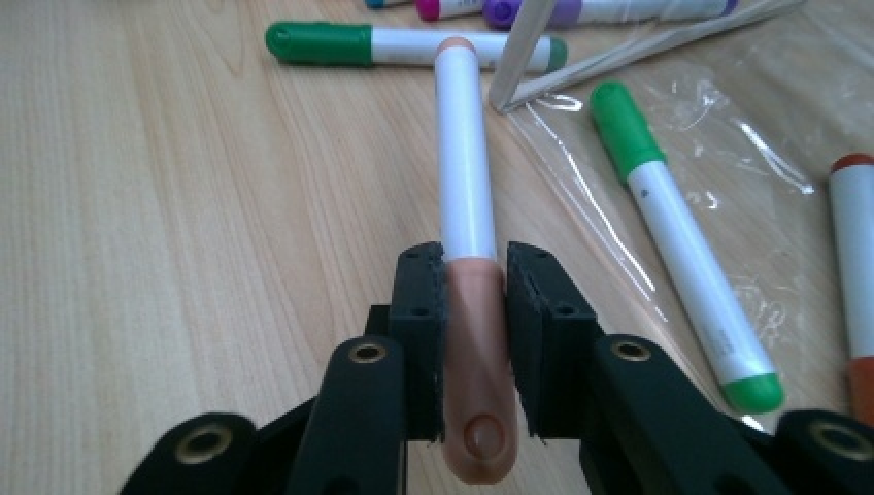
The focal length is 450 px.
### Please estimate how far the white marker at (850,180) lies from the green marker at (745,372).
about 100 mm

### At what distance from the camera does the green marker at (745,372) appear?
about 134 mm

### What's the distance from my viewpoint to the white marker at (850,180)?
about 172 mm

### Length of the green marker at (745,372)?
about 134 mm

